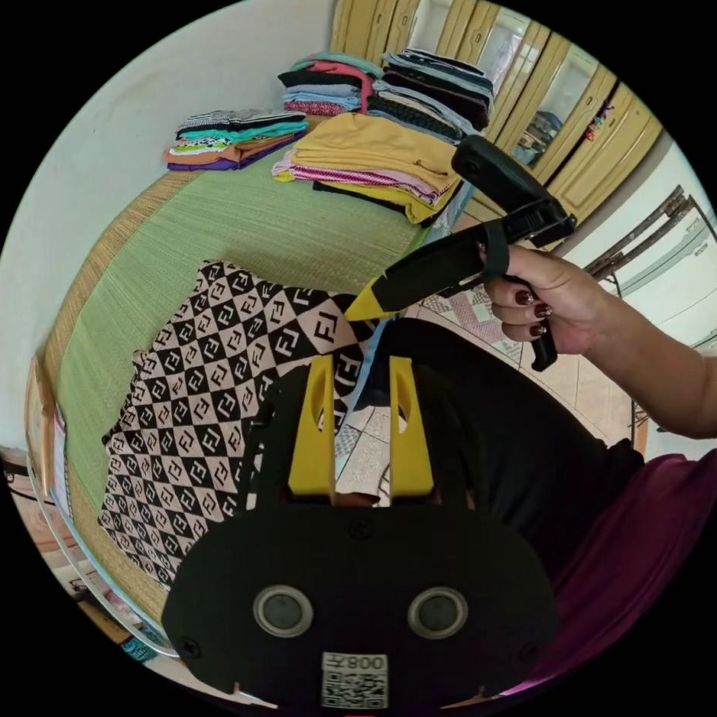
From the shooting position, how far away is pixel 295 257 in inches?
15.00

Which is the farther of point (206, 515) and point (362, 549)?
point (206, 515)

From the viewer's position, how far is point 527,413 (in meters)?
0.215

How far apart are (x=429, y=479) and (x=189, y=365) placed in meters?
0.364

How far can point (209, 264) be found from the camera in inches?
12.73

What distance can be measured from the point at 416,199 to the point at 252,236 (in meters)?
0.355

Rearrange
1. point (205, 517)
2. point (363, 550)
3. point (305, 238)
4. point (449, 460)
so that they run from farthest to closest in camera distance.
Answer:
point (305, 238) → point (205, 517) → point (449, 460) → point (363, 550)

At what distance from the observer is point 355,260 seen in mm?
381

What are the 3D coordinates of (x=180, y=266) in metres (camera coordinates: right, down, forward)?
(-0.417, -0.219, 0.372)

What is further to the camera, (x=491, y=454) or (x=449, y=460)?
(x=491, y=454)

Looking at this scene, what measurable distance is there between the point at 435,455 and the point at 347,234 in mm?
447

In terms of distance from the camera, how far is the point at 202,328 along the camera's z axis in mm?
298

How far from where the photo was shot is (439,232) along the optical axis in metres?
0.452

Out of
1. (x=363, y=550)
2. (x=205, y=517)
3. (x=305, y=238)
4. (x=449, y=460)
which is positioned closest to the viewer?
(x=363, y=550)

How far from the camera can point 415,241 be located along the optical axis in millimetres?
403

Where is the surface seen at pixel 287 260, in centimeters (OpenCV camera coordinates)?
(-13.6, -18.9, 37.8)

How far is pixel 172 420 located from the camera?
0.813 ft

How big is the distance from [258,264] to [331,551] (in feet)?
1.475

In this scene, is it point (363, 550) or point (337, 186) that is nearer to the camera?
point (363, 550)

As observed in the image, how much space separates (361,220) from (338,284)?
0.619ft

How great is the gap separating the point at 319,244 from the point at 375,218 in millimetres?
145

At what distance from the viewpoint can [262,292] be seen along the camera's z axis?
281 mm

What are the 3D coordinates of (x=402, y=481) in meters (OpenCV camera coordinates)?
(0.014, 0.040, 0.063)
